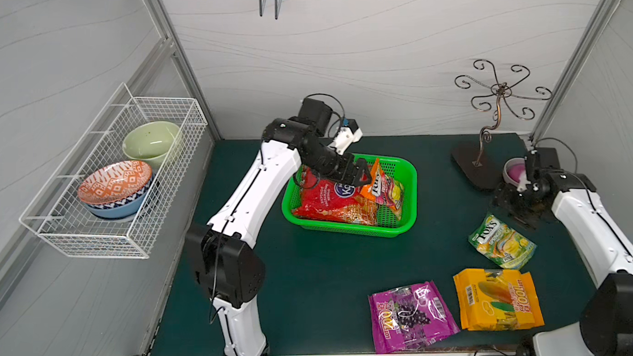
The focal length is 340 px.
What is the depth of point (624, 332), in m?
0.44
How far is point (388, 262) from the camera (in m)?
0.92
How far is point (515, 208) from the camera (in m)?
0.76
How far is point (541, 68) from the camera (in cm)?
106.2
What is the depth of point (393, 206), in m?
0.98
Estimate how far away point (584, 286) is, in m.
0.90
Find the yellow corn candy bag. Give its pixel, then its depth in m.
(491, 299), 0.810 m
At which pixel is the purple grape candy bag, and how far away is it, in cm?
(411, 318), 78.5 cm
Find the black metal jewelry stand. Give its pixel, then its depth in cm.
(473, 159), 113.3 cm
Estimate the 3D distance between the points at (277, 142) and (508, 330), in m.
0.68
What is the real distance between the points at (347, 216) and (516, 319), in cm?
48.4
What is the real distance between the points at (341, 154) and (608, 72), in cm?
77.9
